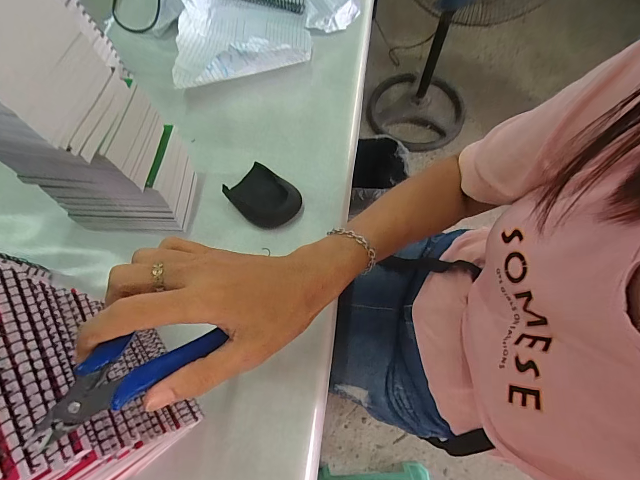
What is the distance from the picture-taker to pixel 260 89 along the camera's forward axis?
19.34 inches

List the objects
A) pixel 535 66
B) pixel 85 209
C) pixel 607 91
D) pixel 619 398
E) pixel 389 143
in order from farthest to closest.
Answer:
1. pixel 535 66
2. pixel 389 143
3. pixel 85 209
4. pixel 607 91
5. pixel 619 398

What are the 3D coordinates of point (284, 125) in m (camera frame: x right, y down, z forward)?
(-0.049, -0.158, 0.476)

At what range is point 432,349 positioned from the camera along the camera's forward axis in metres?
0.427

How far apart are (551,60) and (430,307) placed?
1.474m

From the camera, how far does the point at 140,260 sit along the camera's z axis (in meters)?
0.213

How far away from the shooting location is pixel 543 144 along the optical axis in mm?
261

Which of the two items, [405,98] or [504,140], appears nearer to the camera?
[504,140]

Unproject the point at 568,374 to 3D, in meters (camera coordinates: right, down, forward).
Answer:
(0.163, 0.088, 0.227)

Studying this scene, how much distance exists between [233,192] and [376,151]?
0.685 m

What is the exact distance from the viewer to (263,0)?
56.0cm

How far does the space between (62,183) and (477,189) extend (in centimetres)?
41.5

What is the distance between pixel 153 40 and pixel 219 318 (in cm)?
53.9

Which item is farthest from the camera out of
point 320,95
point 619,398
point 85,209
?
point 320,95

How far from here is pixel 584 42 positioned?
1.420 meters

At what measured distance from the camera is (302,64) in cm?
50.0

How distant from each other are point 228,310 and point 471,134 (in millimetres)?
1347

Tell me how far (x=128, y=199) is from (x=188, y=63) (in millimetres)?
232

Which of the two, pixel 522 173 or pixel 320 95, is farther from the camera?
pixel 320 95

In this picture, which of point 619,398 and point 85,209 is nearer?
point 619,398

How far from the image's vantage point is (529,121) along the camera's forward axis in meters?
0.290

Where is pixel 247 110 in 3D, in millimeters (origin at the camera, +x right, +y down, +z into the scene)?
(-103, -183, 488)

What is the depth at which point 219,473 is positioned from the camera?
13.51 inches
